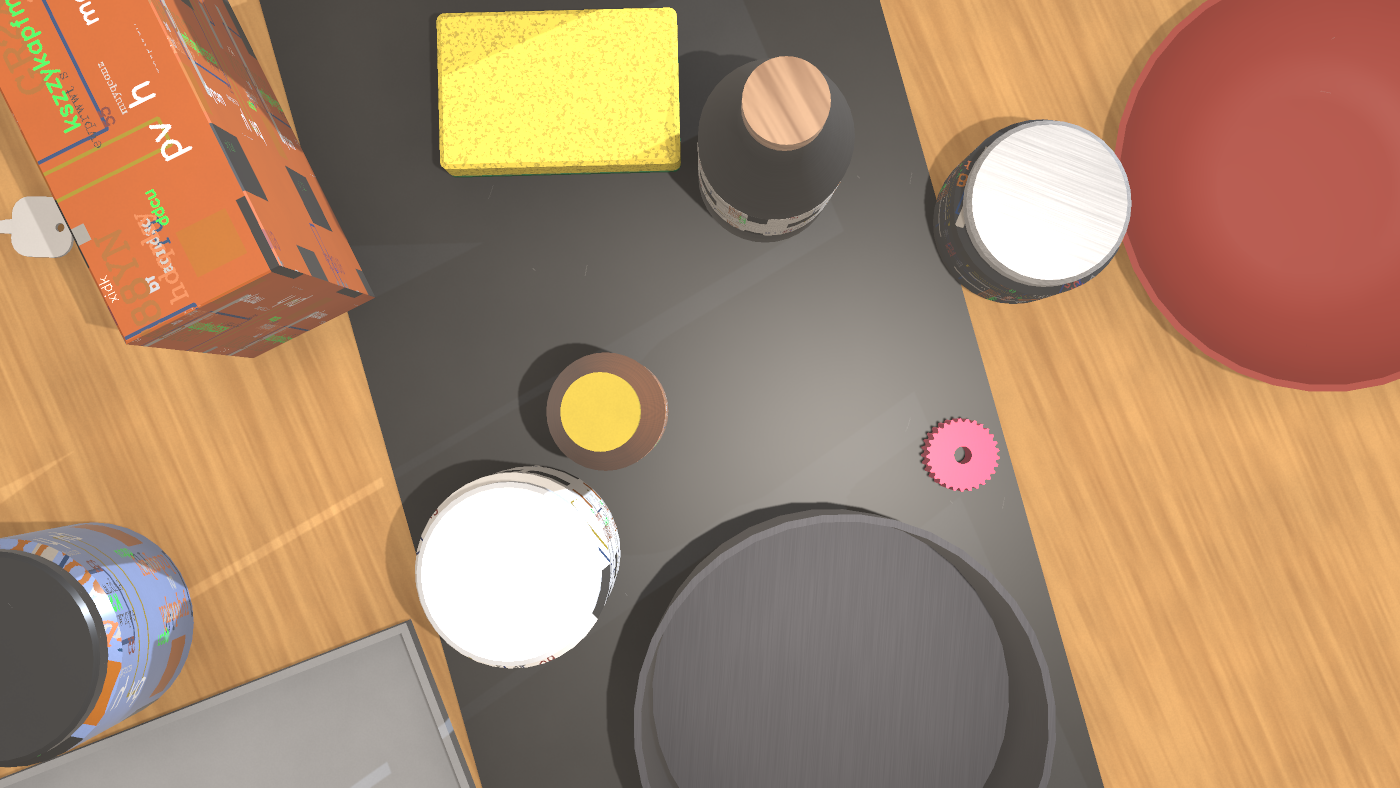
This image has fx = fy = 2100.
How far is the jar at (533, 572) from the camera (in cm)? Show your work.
True size: about 7.5 cm
Edges: (429, 520), (602, 607)
Apparent size = sqrt((602 - 429)^2 + (607 - 520)^2) = 194 px
Depth = focal length * true size / apparent size = 2100 * 7.5 / 194 = 81.2 cm
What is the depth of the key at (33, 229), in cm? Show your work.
True size: about 2.9 cm
Edges: (19, 200), (47, 257)
Apparent size = sqrt((47 - 19)^2 + (257 - 200)^2) = 64 px
Depth = focal length * true size / apparent size = 2100 * 2.9 / 64 = 95.2 cm
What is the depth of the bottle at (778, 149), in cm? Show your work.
True size: about 5.8 cm
Edges: (698, 149), (853, 149)
Apparent size = 853 - 698 = 155 px
Depth = focal length * true size / apparent size = 2100 * 5.8 / 155 = 78.6 cm
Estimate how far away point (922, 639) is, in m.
0.936
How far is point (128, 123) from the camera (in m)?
0.731
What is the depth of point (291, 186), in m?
0.850
